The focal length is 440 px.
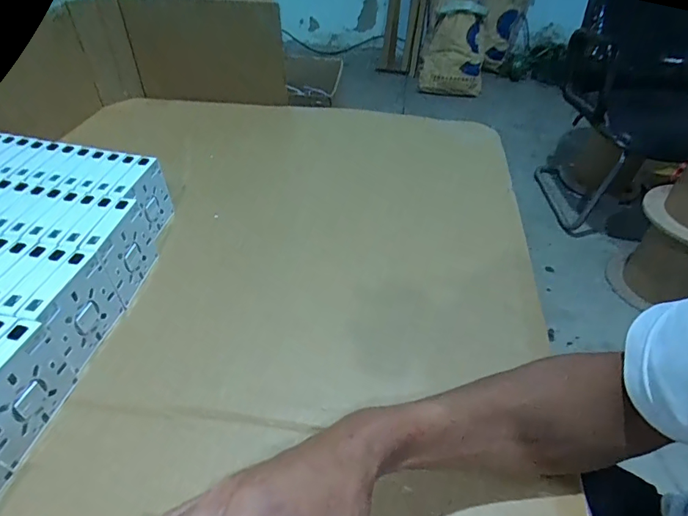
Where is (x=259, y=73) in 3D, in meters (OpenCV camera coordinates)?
(-0.147, -0.322, 0.762)

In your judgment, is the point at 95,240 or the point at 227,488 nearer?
the point at 227,488

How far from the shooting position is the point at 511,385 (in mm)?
332

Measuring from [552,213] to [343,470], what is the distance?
182.4 cm

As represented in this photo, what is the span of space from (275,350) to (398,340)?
127 mm

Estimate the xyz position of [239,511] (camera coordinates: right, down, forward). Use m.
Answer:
(-0.055, 0.133, 0.228)

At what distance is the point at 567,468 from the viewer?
0.330 meters

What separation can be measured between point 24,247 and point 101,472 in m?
0.227

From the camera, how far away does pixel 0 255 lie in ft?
1.362

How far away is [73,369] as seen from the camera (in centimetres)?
40.5

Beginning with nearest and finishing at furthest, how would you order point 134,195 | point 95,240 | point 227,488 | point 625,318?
1. point 227,488
2. point 95,240
3. point 134,195
4. point 625,318

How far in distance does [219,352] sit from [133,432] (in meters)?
0.101

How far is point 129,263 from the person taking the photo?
1.580 feet

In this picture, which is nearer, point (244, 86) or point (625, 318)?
point (244, 86)

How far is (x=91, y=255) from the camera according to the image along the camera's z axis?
0.418 metres

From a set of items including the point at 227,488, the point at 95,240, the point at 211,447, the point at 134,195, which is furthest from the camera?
the point at 134,195

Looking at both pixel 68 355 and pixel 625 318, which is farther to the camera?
pixel 625 318

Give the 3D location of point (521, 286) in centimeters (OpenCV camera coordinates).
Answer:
(20.4, 3.3, 50.2)

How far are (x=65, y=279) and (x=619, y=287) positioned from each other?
181.0 centimetres

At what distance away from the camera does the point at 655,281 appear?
1398 millimetres

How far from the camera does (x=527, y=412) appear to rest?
0.314 meters

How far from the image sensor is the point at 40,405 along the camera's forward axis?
1.219 feet

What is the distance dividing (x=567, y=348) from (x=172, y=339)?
133.2 cm
